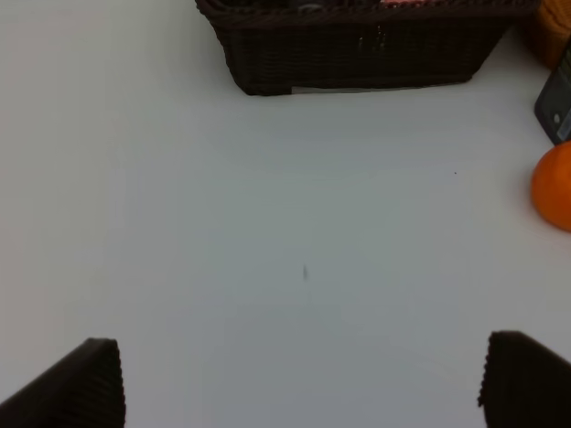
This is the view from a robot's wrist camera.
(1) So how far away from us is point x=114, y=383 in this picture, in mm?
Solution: 117 mm.
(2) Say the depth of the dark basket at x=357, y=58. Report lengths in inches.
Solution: 20.0 in.
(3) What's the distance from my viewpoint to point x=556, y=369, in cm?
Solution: 9.9 cm.
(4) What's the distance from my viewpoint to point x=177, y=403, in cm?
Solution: 36.8 cm.
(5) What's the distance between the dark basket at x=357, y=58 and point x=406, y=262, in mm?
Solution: 196 mm.
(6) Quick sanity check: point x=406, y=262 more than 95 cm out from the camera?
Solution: No.
